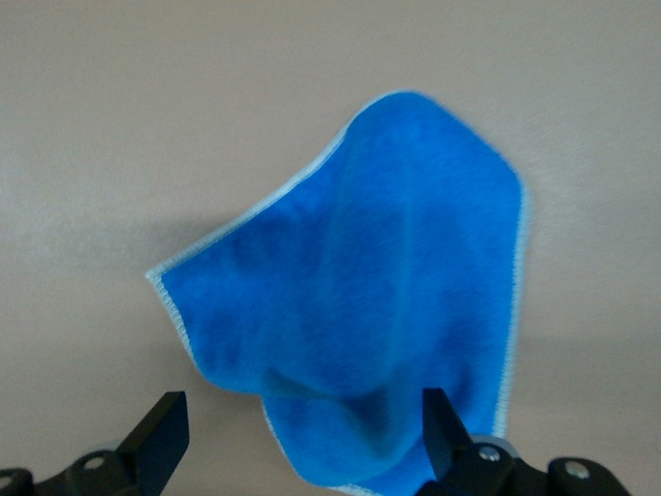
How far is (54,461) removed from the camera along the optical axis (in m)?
0.252

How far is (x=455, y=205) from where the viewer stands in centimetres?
20.3

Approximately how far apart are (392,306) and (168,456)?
116mm

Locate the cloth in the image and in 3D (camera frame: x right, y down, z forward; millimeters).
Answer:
[362, 289], at (15, 20, 201)

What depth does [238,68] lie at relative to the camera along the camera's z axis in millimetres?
220

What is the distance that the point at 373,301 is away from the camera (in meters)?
0.201

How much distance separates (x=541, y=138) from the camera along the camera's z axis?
20.5 centimetres

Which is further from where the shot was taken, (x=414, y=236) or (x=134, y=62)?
(x=134, y=62)

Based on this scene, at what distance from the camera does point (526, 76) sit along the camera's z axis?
20.3 centimetres

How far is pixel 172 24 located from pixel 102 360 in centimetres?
20.2

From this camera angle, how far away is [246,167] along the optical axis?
0.224 m

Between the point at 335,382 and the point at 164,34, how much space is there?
213 mm

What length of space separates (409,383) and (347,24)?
191mm

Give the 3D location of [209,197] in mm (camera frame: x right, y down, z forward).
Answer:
(-71, -30, 228)

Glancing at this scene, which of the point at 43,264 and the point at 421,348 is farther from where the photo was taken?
the point at 43,264

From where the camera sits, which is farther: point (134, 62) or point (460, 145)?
point (134, 62)

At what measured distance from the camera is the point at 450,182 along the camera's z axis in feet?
0.664

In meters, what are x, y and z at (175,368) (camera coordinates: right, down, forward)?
(-0.094, 0.071, 0.238)
